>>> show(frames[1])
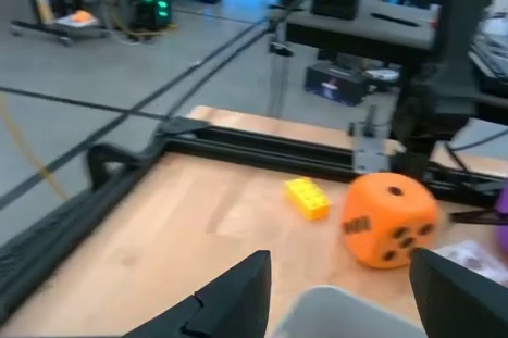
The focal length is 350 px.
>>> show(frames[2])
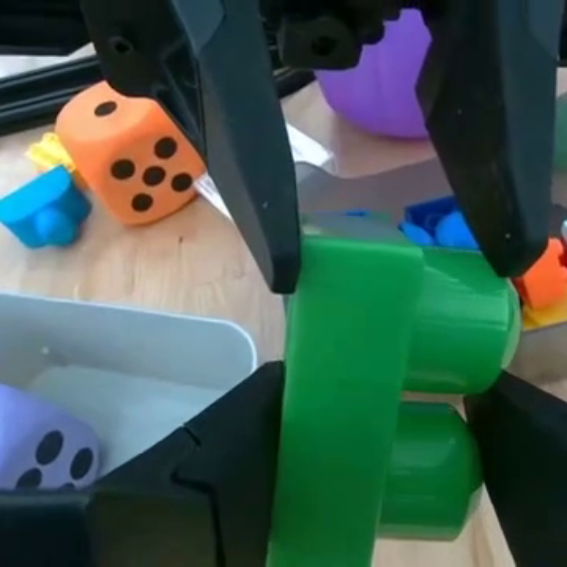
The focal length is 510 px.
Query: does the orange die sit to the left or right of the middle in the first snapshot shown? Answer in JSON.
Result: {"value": "right"}
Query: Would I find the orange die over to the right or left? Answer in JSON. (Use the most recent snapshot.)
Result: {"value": "left"}
